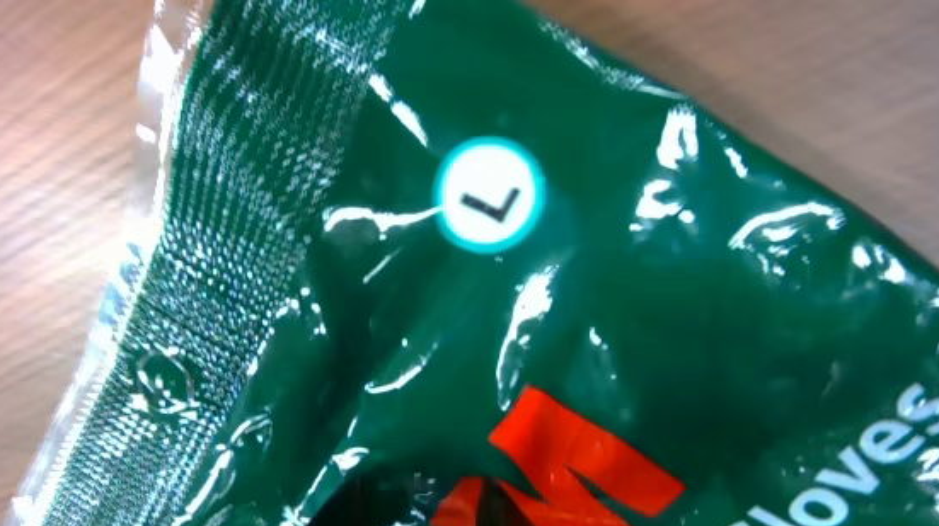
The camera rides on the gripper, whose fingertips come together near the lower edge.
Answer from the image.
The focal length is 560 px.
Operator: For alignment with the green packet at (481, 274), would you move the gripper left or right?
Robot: I'd say right.
